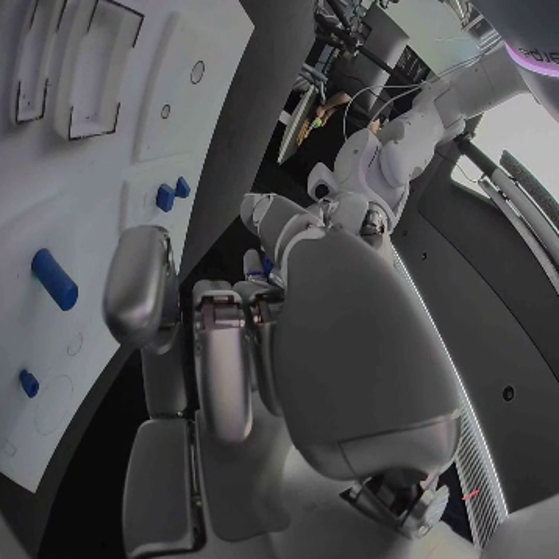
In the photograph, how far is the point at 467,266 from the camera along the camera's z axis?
1327 millimetres

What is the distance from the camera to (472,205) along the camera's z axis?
1.363m

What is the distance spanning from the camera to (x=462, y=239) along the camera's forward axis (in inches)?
56.06

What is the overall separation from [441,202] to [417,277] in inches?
29.31

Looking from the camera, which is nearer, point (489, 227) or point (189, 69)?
point (189, 69)

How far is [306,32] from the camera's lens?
15.79 inches

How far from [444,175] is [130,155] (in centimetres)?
278.9

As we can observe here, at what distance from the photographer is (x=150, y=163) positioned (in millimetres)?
185

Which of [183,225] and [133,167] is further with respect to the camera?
[183,225]

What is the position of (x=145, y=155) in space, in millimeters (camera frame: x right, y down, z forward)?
(-132, -93, 168)

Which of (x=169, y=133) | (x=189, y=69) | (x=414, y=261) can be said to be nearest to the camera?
(x=189, y=69)

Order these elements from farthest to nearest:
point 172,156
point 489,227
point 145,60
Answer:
1. point 489,227
2. point 172,156
3. point 145,60

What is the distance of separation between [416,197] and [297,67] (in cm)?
253.2

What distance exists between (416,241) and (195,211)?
251.8cm

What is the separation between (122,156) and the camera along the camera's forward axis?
0.473 ft

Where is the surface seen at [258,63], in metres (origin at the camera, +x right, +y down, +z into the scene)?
(-0.048, -0.313, 0.301)

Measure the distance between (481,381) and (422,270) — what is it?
46.53 inches

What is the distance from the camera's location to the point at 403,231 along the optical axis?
239.7cm

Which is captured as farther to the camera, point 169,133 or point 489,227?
point 489,227

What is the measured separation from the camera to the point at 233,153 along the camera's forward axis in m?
0.433

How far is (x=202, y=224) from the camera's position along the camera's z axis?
0.444 m

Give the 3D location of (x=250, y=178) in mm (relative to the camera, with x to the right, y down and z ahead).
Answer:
(-102, -273, 678)

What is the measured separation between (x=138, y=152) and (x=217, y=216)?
0.373m
